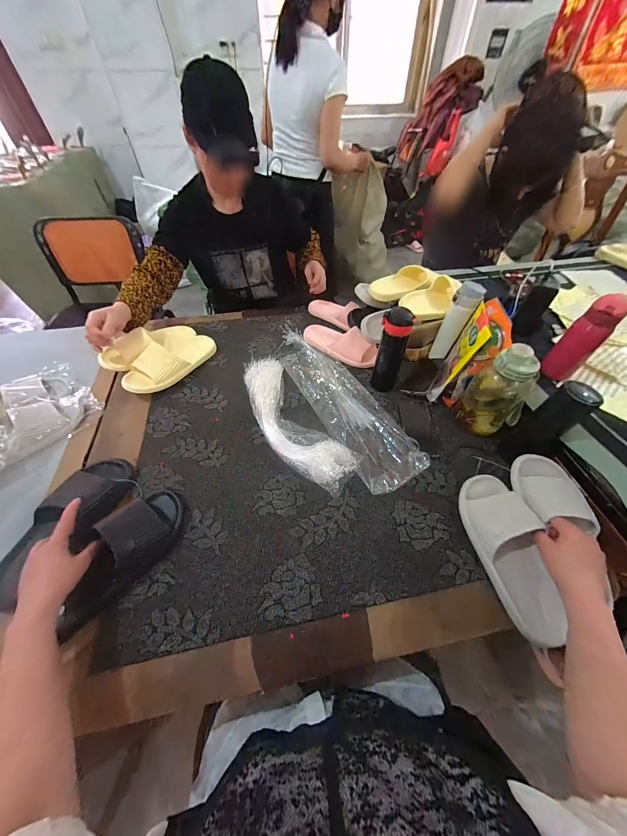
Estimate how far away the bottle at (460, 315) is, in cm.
75.8
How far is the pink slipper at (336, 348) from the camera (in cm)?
85.1
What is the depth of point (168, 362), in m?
0.734
